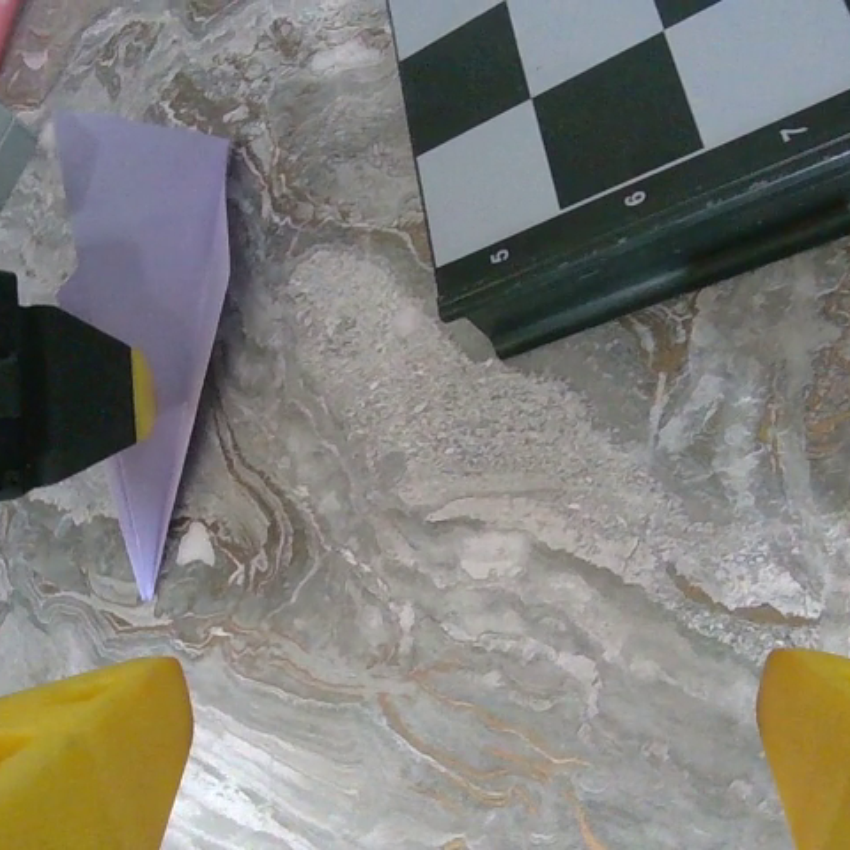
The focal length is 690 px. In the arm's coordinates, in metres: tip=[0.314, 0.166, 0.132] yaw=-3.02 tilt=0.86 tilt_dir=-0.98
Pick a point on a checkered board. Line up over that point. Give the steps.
Checkered board: pixel (569, 123)
Going straight down, the gripper lands at: (669, 657)
Offset right in the image ≈ -0.003 m
Offset up in the image ≈ 0.144 m
Image right, in the arm's axes = (cos(yaw), sin(yaw)) = (cos(-3.02), sin(-3.02)) = (-0.993, -0.121)
Image up, in the arm's axes = (-sin(yaw), cos(yaw)) = (0.121, -0.993)
Move = offset right × image right + offset up × image up = -0.003 × (-0.993, -0.121) + 0.144 × (0.121, -0.993) = (0.020, -0.143) m
Target = tip + move = (0.314, 0.166) + (0.020, -0.143) = (0.334, 0.023) m
Distance to move = √(0.020² + (-0.143)²) = 0.144 m
Lined up before moving (within 0.02 m)? 0.144 ≥ 0.02, so no
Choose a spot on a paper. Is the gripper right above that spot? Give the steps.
Paper: pixel (144, 186)
Going straight down, the gripper lands at: (669, 657)
Offset right in the image ≈ -0.205 m
Offset up in the image ≈ 0.203 m
Image right, in the arm's axes = (cos(yaw), sin(yaw)) = (cos(-3.02), sin(-3.02)) = (-0.993, -0.121)
Image up, in the arm's axes = (-sin(yaw), cos(yaw)) = (0.121, -0.993)
Move = offset right × image right + offset up × image up = -0.205 × (-0.993, -0.121) + 0.203 × (0.121, -0.993) = (0.228, -0.177) m
Target = tip + move = (0.314, 0.166) + (0.228, -0.177) = (0.542, -0.011) m
Distance to move = √(0.228² + (-0.177)²) = 0.289 m
Lined up (within 0.02 m)? 0.289 ≥ 0.02, so no
